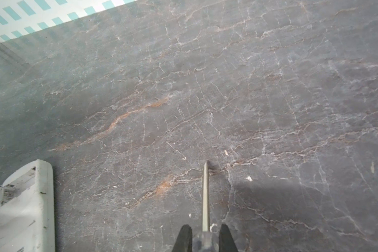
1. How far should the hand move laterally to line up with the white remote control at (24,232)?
left 6.7 in
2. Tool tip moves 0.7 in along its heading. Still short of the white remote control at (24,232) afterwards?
yep
